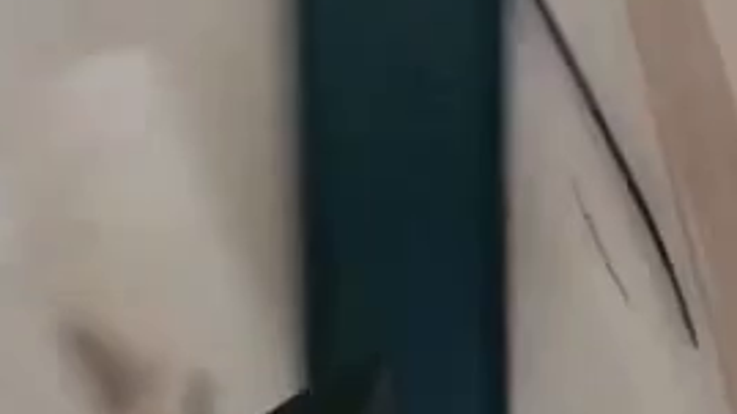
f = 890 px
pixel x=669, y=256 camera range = 0.228 metres.
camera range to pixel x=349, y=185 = 0.225 metres.
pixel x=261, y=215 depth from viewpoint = 0.225 metres.
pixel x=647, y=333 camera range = 0.230 metres.
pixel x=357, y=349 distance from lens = 0.228 metres.
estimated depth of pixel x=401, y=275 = 0.227 metres.
